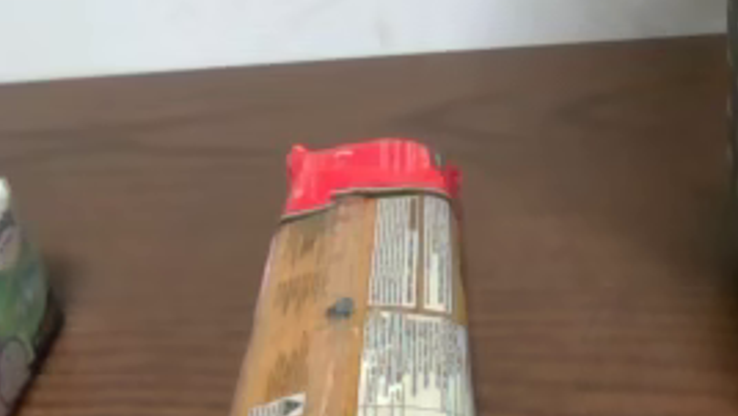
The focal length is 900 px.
Is pixel <53, 400> or pixel <698, 4> the nearer one?
a. pixel <698, 4>
b. pixel <53, 400>
b.
Estimate the real-world distance between pixel <180, 279> and pixel <312, 205>.
a. 1.5 in
b. 2.9 in
c. 0.8 in
b.
What's the 3D distance pixel <695, 276> to pixel <543, 265>?
a. 5.3 in
b. 3.8 in
c. 2.6 in
c.
does pixel <700, 238> sit further than 7.7 in away from the lens
a. No
b. Yes
b.
how far away is pixel <543, 265> from the camera in this shot
a. 6.0 in
b. 9.8 in
c. 16.0 in
c.
